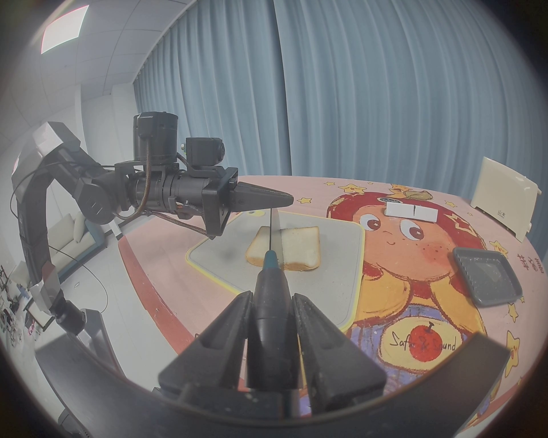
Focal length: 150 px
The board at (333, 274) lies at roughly 166mm from the camera.
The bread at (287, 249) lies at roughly 199mm from the camera.
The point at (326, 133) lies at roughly 849mm from the camera.
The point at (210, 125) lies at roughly 1274mm from the camera.
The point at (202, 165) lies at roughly 147mm from the camera.
